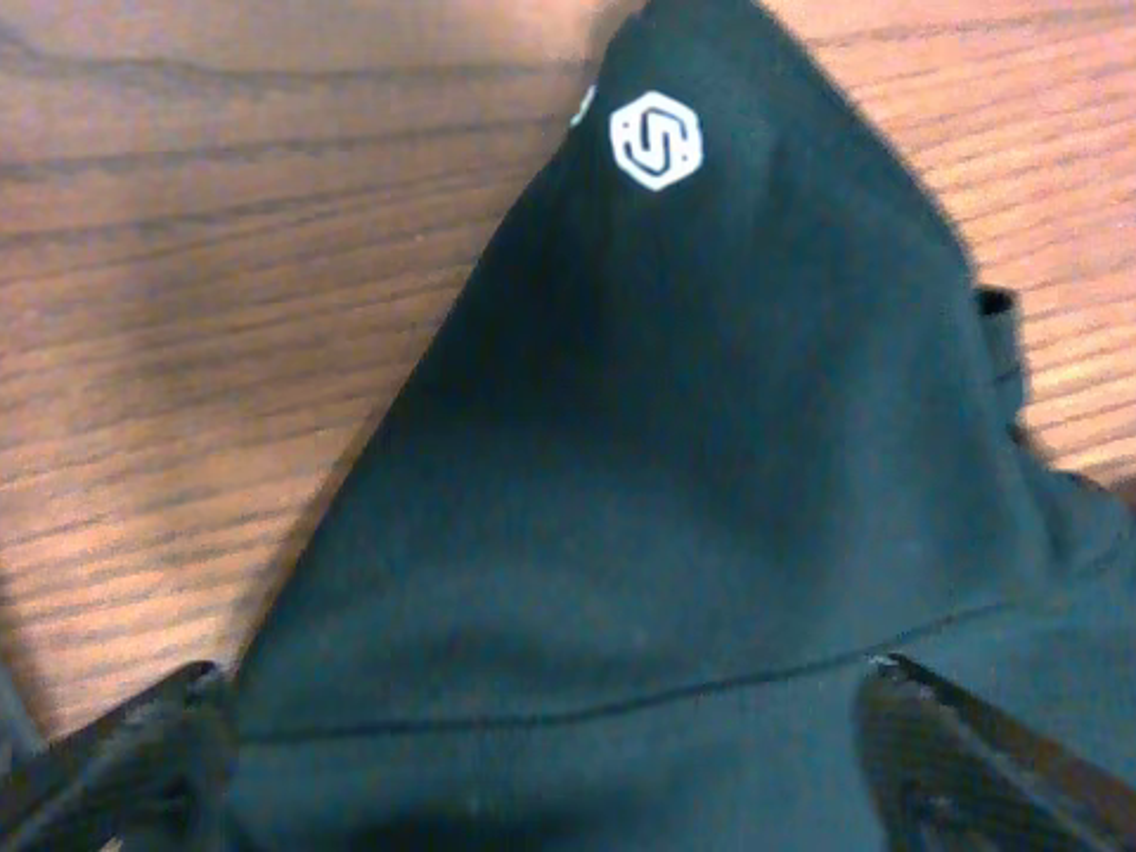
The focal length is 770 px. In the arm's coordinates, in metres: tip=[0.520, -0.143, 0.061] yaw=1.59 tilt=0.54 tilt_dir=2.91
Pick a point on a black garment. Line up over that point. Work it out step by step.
Black garment: at (696, 495)
Spot straight below the gripper: (495, 613)
Offset right in the image ≈ 0.040 m
Offset up in the image ≈ 0.024 m
Image right, in the arm's axes = (cos(yaw), sin(yaw)) = (cos(1.59), sin(1.59)) = (-0.019, 1.000)
Image up, in the arm's axes = (-sin(yaw), cos(yaw)) = (-1.000, -0.019)
Move = offset right * image right + offset up * image up = 0.040 * (-0.019, 1.000) + 0.024 * (-1.000, -0.019) = (-0.025, 0.040) m
New position = tip + move = (0.520, -0.143) + (-0.025, 0.040) = (0.495, -0.103) m
Distance to move = sqrt((-0.025)^2 + 0.040^2) = 0.047 m
Lined up before the move (within 0.02 m)? 0.047 >= 0.02, so no
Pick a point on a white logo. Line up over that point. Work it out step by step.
White logo: at (654, 126)
Spot straight below the gripper: (495, 613)
Offset right in the image ≈ 0.030 m
Offset up in the image ≈ 0.100 m
Image right, in the arm's axes = (cos(yaw), sin(yaw)) = (cos(1.59), sin(1.59)) = (-0.019, 1.000)
Image up, in the arm's axes = (-sin(yaw), cos(yaw)) = (-1.000, -0.019)
Move = offset right * image right + offset up * image up = 0.030 * (-0.019, 1.000) + 0.100 * (-1.000, -0.019) = (-0.101, 0.028) m
New position = tip + move = (0.520, -0.143) + (-0.101, 0.028) = (0.419, -0.115) m
Distance to move = sqrt((-0.101)^2 + 0.028^2) = 0.105 m
Lined up before the move (within 0.02 m)? 0.105 >= 0.02, so no
